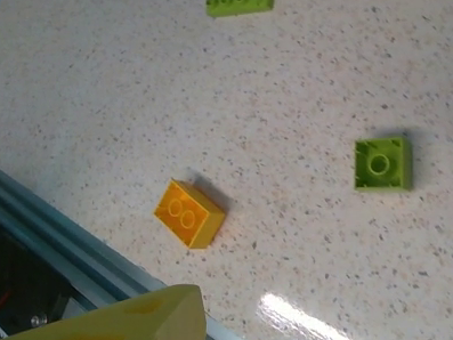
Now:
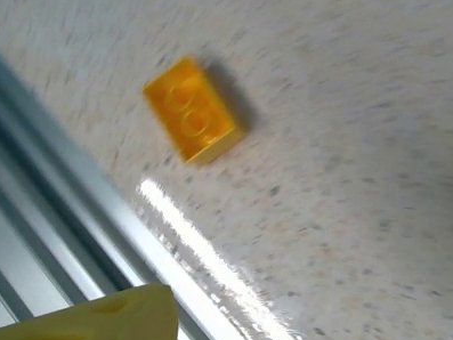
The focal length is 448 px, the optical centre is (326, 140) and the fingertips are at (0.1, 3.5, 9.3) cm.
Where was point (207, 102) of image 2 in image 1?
[193, 203]
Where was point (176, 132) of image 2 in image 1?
[179, 230]
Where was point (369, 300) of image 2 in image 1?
[335, 296]
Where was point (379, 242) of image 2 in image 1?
[328, 252]
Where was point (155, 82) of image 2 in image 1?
[160, 204]
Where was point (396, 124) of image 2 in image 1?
[311, 167]
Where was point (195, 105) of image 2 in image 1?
[186, 208]
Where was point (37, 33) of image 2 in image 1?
[97, 204]
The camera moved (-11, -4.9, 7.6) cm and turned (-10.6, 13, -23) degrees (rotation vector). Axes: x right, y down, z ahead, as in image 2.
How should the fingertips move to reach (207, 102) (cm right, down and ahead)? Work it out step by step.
Same point in image 1: (193, 203)
Lens distortion: small
Without the rotation = (193, 203) rotated by (10.6, -13, 23) degrees = (75, 39)
Disparity in x = 75 − 207 = -132 px
Pixels from centre = 75 − 326 = -251 px
Depth = (focal length × move right − pixels from centre × move ahead) / disparity = (448 × (-11) − (-251) × 7.6) / (-132) = (-4928 − (-1907.6)) / (-132) = -3020.4 / (-132) = 22.9 cm
Right of the camera = (x − centre x) × depth / focal length = (207 − 326) × 22.9 / 448 = -6.1 cm
Down from the camera = (y − centre y) × depth / focal length = (102 − 140) × 22.9 / 448 = -1.9 cm
Offset = (right, down, depth) − fingertips = (-6.1, -1.9, 22.9) − (0.1, 3.5, 9.3) = (-6.2, -5.4, 13.6) cm
Would the fingertips close on that exact spot? no
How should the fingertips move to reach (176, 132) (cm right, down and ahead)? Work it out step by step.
Same point in image 1: (179, 230)
Lens distortion: small
Without the rotation = (179, 230) rotated by (10.6, -13, 23) degrees = (49, 60)
Disparity in x = 49 − 176 = -127 px
Pixels from centre = 49 − 326 = -277 px
Depth = (focal length × move right − pixels from centre × move ahead) / disparity = (448 × (-11) − (-277) × 7.6) / (-127) = (-4928 − (-2105.2)) / (-127) = -2822.8 / (-127) = 22.2 cm
Right of the camera = (x − centre x) × depth / focal length = (176 − 326) × 22.2 / 448 = -7.4 cm
Down from the camera = (y − centre y) × depth / focal length = (132 − 140) × 22.2 / 448 = -0.4 cm
Offset = (right, down, depth) − fingertips = (-7.4, -0.4, 22.2) − (0.1, 3.5, 9.3) = (-7.5, -3.9, 12.9) cm
Would the fingertips close on that exact spot? no
